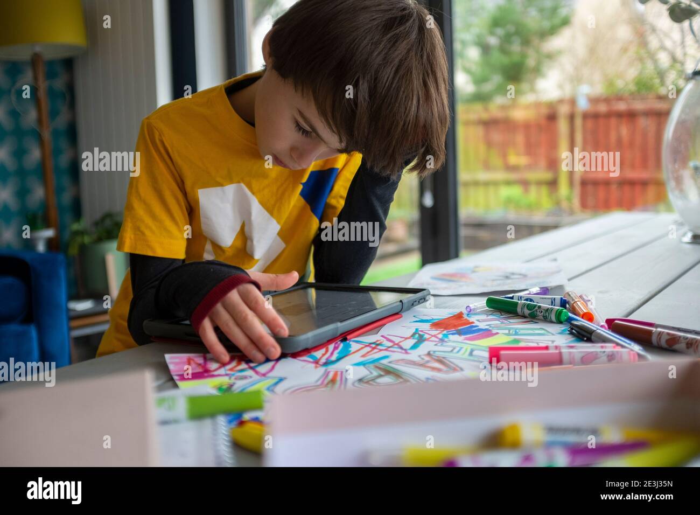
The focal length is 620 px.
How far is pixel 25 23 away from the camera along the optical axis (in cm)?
213

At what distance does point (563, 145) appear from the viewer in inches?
125

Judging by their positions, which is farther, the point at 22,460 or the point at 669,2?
the point at 669,2

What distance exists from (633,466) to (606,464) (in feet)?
0.04

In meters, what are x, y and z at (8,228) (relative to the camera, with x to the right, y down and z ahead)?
(-1.41, -0.12, 2.58)

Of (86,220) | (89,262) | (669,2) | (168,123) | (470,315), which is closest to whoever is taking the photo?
(470,315)

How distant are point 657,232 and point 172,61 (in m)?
1.82

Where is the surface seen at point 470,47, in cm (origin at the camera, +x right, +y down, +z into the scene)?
(51, -88, 261)

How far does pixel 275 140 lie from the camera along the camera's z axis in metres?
0.78

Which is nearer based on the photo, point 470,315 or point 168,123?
point 470,315

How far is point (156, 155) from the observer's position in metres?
0.83

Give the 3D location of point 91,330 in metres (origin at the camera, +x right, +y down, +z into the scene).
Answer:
(-0.91, 0.26, 2.19)

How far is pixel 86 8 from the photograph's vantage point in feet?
8.34

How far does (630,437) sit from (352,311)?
12.6 inches

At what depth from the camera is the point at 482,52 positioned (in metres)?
2.72

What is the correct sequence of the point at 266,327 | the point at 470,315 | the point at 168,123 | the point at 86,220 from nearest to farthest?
the point at 266,327 < the point at 470,315 < the point at 168,123 < the point at 86,220

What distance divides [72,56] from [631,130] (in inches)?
99.6

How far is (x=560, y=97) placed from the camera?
300 cm

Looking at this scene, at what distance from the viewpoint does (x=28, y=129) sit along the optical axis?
8.54 feet

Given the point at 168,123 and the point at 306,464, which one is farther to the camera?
the point at 168,123

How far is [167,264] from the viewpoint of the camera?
0.78 meters

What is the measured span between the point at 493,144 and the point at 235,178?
2607 mm

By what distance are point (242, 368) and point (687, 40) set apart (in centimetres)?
173
